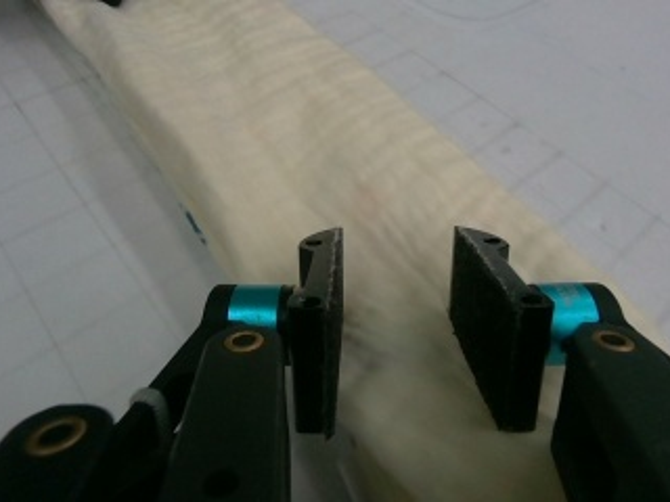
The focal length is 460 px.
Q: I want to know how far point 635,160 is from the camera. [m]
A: 0.163 m.
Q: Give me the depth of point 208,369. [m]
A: 0.062 m.
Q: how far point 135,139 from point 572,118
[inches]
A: 6.4 in.
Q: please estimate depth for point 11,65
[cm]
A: 17.2 cm.
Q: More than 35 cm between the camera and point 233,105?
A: No.
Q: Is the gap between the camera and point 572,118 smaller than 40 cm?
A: Yes.
